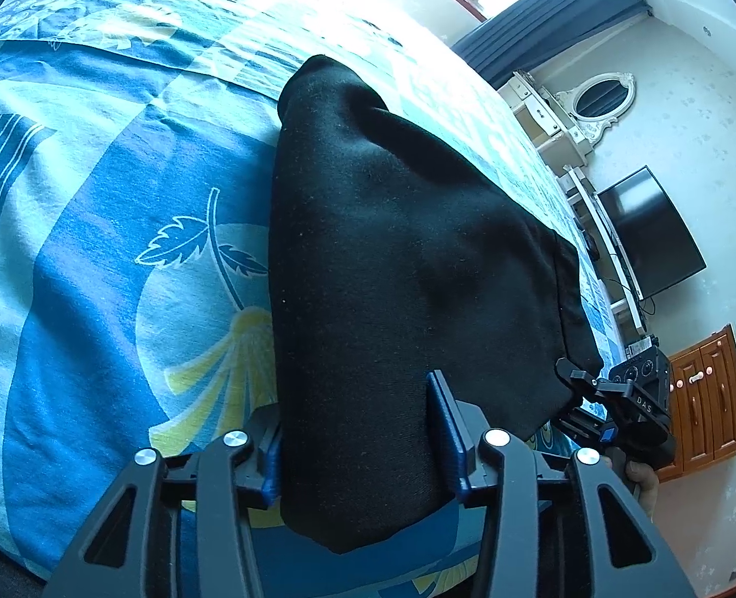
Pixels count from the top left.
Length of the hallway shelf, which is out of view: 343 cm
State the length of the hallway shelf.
The hallway shelf is 343 cm long.
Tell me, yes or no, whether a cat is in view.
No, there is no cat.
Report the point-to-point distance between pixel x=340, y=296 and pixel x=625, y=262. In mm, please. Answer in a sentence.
The real-world distance between pixel x=340, y=296 and pixel x=625, y=262 is approximately 2160 millimetres.
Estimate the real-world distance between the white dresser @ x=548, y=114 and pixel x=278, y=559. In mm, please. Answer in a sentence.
The real-world distance between the white dresser @ x=548, y=114 and pixel x=278, y=559 is approximately 2924 millimetres.
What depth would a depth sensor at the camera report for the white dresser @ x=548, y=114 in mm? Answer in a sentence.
Seen from the camera, the white dresser @ x=548, y=114 lies at a depth of 1959 millimetres.
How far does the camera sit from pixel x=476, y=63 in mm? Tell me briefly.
Pixel x=476, y=63 sits 2352 millimetres from the camera.
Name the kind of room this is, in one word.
Bedroom
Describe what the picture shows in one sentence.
A folded black garment lies on a bed with a blue patterned cover, held by grippers at the bottom and right, with a mirror, a flat screen and a brown wooden cabinet in the background.
